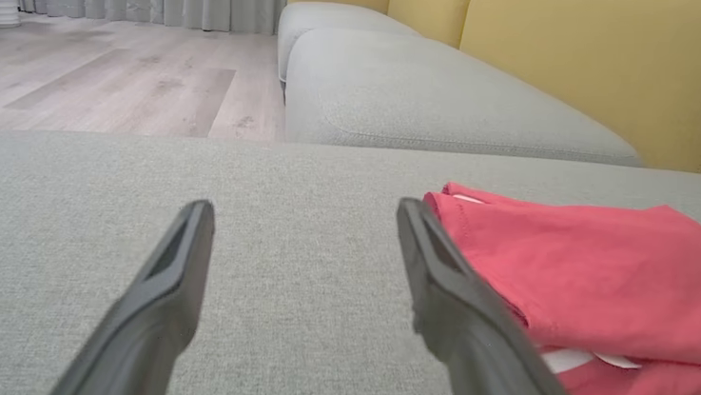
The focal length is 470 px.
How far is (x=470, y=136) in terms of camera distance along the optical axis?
0.73 metres

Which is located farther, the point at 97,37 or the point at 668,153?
the point at 97,37

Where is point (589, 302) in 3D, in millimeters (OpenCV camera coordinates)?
(125, 55, 259)

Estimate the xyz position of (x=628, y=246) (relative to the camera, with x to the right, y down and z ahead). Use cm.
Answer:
(16.9, 3.0, 30.0)

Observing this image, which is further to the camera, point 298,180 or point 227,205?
point 298,180

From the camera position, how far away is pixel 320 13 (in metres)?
2.06

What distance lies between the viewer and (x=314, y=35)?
58.66 inches

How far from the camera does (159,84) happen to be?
6.318 feet

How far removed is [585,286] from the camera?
270mm

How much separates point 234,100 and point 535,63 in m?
1.15

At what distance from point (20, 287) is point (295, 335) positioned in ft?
0.51

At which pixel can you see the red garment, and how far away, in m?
[626, 270], 0.287 m

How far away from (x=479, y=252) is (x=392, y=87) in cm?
61.3

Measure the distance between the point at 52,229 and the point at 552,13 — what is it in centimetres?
120.4

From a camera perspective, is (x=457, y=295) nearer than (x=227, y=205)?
Yes

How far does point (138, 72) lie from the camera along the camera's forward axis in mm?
2051

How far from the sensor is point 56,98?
5.229 feet

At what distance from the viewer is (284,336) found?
242 mm
